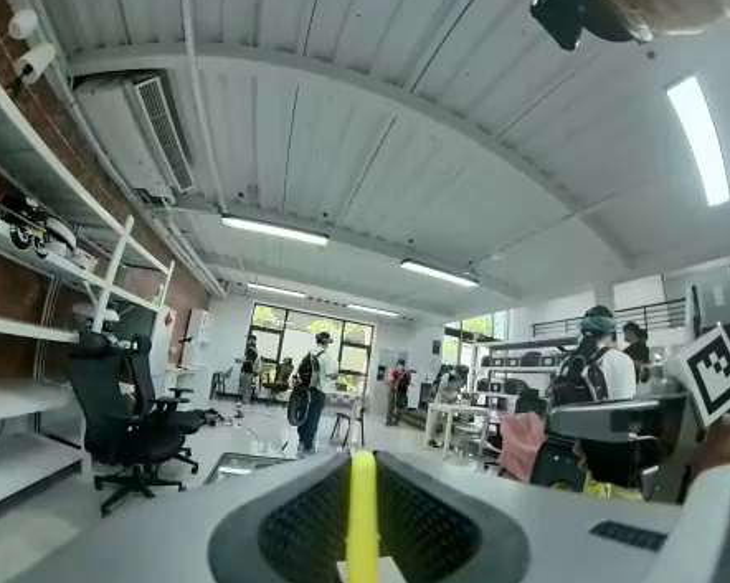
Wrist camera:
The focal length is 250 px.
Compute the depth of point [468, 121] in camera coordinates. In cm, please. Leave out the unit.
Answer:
161.3
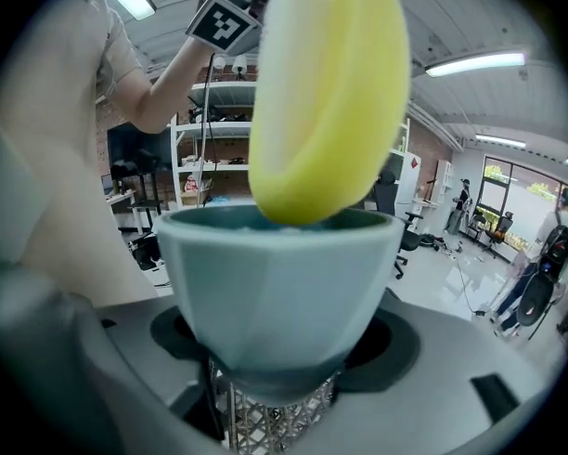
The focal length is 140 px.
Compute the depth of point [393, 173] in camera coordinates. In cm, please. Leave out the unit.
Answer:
182.6
